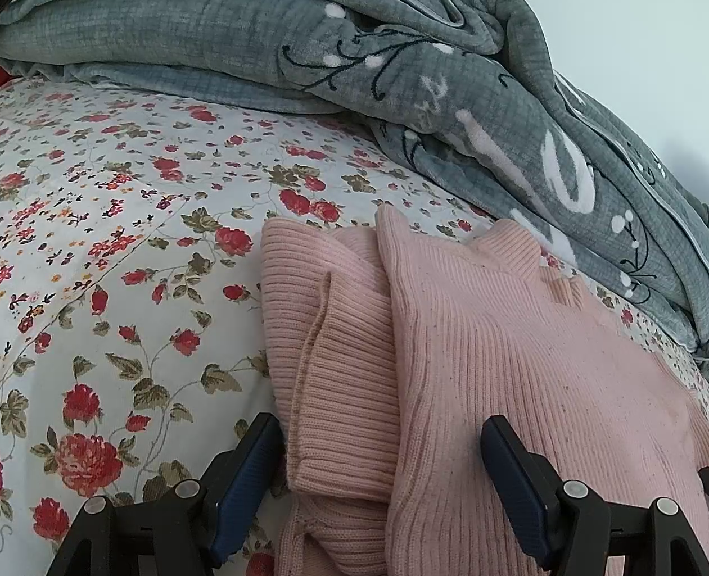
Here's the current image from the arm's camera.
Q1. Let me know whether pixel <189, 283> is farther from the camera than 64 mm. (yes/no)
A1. Yes

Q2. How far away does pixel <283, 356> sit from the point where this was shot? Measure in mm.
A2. ~112 mm

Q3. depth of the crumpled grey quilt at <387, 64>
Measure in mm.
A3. ~250 mm

